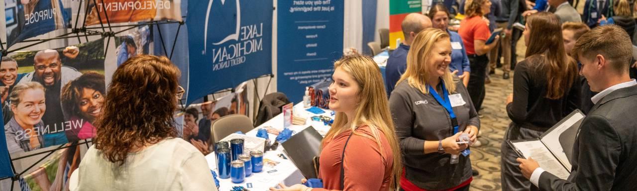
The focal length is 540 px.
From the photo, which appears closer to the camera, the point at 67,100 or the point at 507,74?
the point at 67,100

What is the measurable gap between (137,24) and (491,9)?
5.75 metres

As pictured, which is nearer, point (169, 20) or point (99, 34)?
point (99, 34)

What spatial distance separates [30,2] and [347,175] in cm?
200

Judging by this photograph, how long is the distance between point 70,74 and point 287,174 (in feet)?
4.45

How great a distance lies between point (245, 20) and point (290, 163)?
2.02m

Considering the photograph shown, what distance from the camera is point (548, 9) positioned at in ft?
23.2

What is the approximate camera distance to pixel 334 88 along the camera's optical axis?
6.61ft

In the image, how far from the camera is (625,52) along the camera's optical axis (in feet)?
6.63

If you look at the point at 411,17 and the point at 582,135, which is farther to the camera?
the point at 411,17

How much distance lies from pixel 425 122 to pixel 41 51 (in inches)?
79.9

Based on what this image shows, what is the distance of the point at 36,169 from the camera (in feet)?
10.3

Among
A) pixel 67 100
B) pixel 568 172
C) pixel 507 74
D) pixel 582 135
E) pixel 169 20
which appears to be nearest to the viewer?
pixel 582 135

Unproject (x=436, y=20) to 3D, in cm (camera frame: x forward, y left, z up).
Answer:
(537, -116, 74)

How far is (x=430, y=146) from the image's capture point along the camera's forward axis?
265cm

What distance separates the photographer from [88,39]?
351 centimetres

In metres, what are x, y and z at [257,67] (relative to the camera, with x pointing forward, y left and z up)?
(5.09, 0.58, 0.26)

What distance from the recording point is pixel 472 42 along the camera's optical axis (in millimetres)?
5820

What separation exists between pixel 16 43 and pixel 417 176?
2164 millimetres

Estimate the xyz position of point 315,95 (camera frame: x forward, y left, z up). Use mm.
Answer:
(4270, 22, -2)

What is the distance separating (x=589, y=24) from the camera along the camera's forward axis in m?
7.23

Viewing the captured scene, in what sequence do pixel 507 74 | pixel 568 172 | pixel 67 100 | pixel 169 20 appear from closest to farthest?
pixel 568 172
pixel 67 100
pixel 169 20
pixel 507 74

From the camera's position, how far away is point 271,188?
6.66 ft
